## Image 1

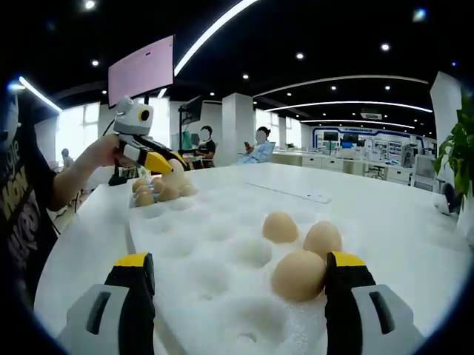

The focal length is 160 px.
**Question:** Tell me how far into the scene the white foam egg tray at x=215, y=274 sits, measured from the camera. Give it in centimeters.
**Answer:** 11.0 cm

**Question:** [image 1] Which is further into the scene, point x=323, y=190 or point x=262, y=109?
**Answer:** Point x=262, y=109

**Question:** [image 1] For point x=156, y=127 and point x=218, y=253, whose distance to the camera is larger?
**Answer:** Point x=156, y=127

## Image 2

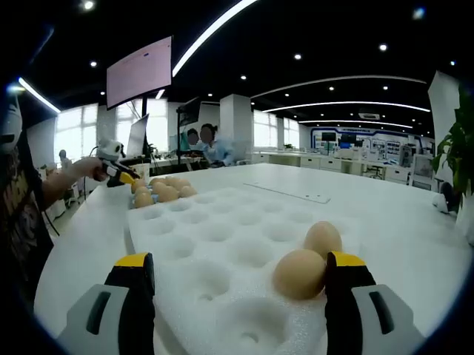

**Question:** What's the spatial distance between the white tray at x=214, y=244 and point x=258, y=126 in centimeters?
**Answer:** 606.3 cm

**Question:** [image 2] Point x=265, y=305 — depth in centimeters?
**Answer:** 7.8 cm

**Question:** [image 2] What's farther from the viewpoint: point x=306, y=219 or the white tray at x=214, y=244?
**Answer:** Point x=306, y=219

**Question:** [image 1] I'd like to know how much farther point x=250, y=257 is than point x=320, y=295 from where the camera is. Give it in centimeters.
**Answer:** 5.4 cm

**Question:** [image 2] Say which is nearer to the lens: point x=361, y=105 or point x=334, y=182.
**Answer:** Point x=334, y=182

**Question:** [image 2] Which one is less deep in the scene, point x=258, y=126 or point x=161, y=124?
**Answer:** Point x=161, y=124

